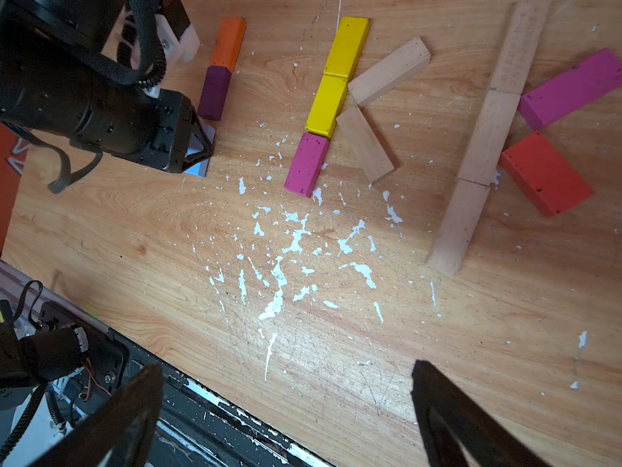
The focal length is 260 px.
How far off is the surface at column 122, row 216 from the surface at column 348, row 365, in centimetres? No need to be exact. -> 37
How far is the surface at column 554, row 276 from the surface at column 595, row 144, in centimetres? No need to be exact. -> 10
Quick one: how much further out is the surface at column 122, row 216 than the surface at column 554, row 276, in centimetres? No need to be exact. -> 14
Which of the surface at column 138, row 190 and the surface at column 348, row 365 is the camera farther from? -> surface at column 138, row 190
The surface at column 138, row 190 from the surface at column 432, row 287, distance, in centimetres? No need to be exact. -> 40
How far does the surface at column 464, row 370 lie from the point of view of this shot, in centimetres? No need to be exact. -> 24
